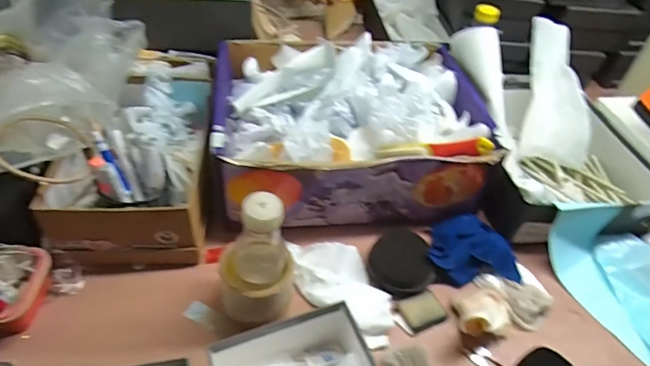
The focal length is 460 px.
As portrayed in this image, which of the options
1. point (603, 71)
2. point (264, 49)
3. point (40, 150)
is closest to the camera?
point (40, 150)

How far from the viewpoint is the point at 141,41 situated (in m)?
0.65

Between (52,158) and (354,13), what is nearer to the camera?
(52,158)

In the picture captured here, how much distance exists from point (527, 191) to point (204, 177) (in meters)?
0.45

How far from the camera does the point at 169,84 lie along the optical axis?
0.74 m

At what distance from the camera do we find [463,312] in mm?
592

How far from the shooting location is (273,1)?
4.120 ft

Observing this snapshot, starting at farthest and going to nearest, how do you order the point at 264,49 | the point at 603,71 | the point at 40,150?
the point at 603,71
the point at 264,49
the point at 40,150

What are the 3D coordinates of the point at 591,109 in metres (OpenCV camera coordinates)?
(0.471, -0.130, 0.808)

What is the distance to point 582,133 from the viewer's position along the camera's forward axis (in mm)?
797

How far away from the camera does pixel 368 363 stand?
18.42 inches

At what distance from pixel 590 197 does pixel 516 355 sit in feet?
1.09

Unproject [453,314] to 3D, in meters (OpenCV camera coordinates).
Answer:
(0.169, 0.173, 0.600)

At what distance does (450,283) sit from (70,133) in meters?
0.56

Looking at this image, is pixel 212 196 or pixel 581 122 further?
pixel 581 122

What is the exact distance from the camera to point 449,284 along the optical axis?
2.135 ft

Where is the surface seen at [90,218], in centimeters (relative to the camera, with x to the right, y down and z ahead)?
(-28.8, 4.4, 56.1)

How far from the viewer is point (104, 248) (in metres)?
0.59

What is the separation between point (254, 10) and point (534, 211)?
2.456 ft

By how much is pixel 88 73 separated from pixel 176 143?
0.509 ft

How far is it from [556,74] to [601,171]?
19.4 centimetres

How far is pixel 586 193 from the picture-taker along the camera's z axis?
761 mm

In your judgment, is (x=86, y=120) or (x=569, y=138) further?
(x=569, y=138)
